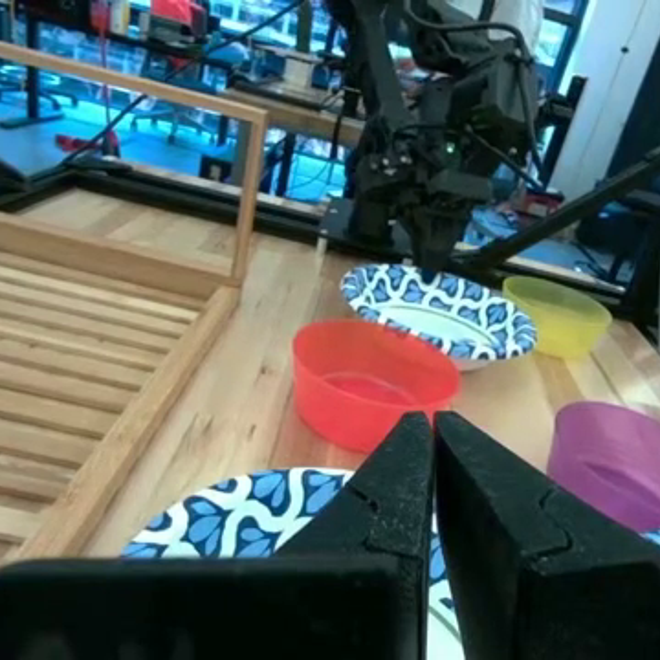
jaw tips to the red plastic bowl located at (373, 374) forward along the tool axis	33.3 cm.
end effector centering move for the purple bowl located at (629, 464)	17.2 cm right and 17.7 cm down.
left or right from the gripper to the red plastic bowl located at (373, 374)	Left.
forward fingertip travel left to the purple bowl located at (629, 464)	27.4 cm.
